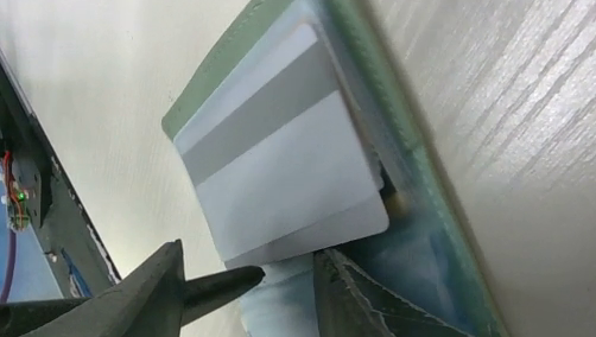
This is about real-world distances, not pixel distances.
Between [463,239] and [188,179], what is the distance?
0.127 metres

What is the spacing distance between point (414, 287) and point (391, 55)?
5.6 cm

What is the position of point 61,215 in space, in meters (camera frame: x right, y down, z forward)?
(-0.177, 0.035, 0.367)

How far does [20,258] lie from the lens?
524 mm

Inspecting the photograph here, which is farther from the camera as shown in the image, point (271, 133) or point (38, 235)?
point (38, 235)

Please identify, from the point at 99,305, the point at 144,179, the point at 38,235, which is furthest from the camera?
the point at 38,235

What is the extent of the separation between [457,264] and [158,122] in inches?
5.92

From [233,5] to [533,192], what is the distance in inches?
4.25

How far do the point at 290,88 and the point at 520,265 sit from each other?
6.9 cm

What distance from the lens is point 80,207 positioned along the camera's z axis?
1.091 feet

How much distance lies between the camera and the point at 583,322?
0.103 metres

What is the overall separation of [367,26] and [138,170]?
0.520 ft

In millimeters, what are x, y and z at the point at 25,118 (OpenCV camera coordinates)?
(-214, -40, 387)

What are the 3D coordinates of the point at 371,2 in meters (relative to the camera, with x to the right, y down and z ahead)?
(0.017, -0.040, 0.127)

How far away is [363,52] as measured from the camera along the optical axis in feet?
0.411

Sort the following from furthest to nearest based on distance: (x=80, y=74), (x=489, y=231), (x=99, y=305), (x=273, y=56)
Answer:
1. (x=80, y=74)
2. (x=273, y=56)
3. (x=489, y=231)
4. (x=99, y=305)

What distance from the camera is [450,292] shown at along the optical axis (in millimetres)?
117

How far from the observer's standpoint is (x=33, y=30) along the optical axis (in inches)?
13.18

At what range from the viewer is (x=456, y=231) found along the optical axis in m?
0.116

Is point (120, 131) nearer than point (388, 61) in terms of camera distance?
No

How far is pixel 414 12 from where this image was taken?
0.119 m

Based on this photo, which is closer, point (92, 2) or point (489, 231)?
point (489, 231)

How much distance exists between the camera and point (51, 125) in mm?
346
